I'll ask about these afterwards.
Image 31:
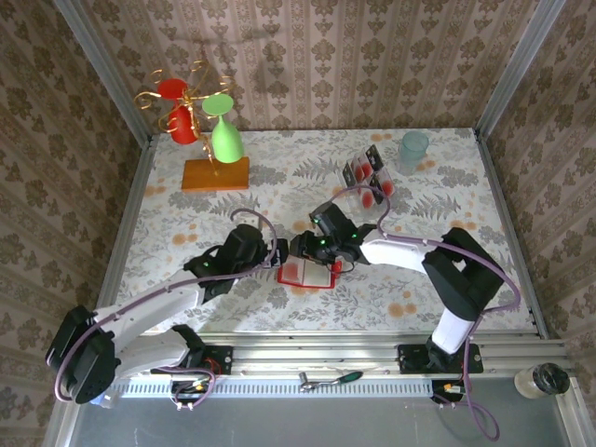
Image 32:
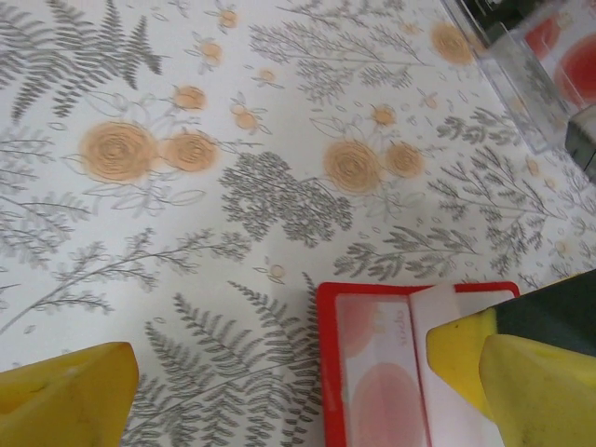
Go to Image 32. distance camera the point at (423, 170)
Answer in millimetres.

about 265 millimeters

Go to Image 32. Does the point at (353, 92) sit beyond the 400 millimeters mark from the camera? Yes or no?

no

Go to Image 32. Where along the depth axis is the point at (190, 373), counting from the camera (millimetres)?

about 183 millimeters

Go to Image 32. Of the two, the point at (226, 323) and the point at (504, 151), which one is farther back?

the point at (504, 151)

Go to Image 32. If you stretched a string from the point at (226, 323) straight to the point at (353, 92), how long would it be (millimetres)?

about 190 millimeters

